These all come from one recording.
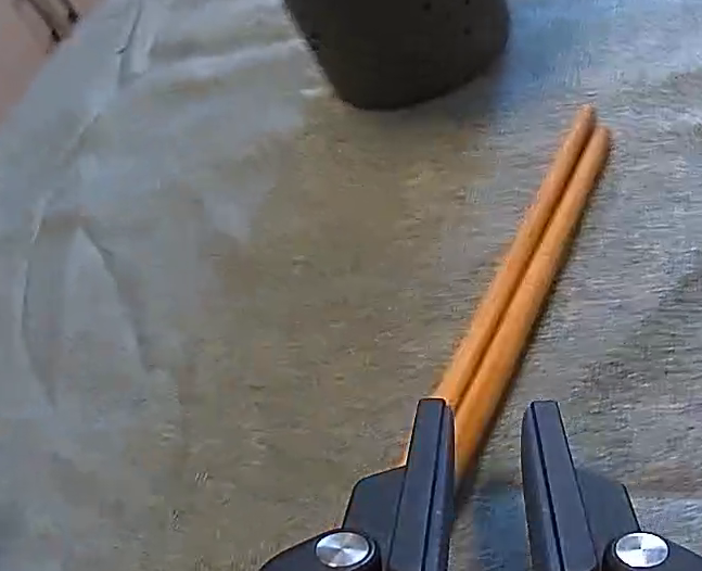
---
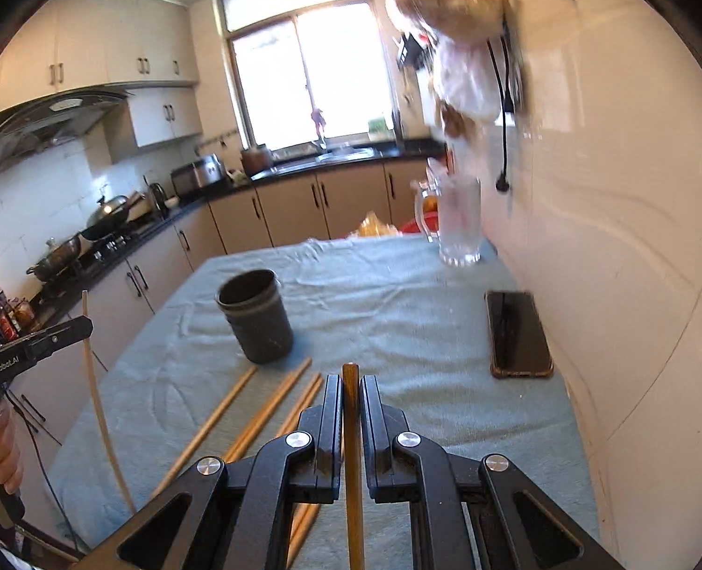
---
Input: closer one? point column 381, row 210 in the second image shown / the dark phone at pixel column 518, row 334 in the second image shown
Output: The dark phone at pixel column 518, row 334 in the second image shown
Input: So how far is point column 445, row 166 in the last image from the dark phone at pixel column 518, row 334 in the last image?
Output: 127.1 centimeters
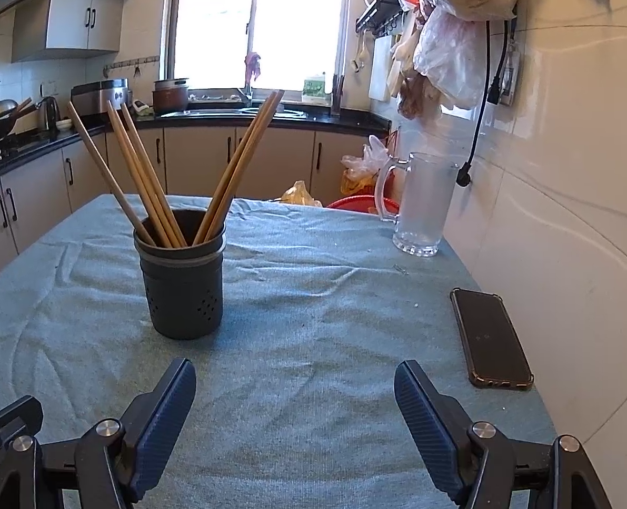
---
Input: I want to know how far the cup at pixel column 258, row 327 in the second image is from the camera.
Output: 32.8 centimeters
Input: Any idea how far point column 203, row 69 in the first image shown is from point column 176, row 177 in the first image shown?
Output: 7.8 centimeters
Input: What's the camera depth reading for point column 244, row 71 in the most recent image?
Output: 181.7 centimeters
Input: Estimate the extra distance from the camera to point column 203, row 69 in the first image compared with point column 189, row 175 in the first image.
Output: 5.2 centimeters
